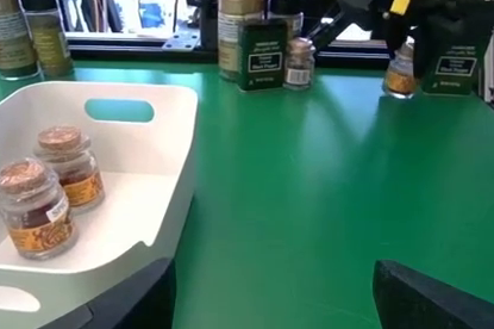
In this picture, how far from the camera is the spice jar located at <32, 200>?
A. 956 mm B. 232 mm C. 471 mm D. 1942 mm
B. 232 mm
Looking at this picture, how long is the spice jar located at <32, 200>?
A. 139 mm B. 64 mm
B. 64 mm
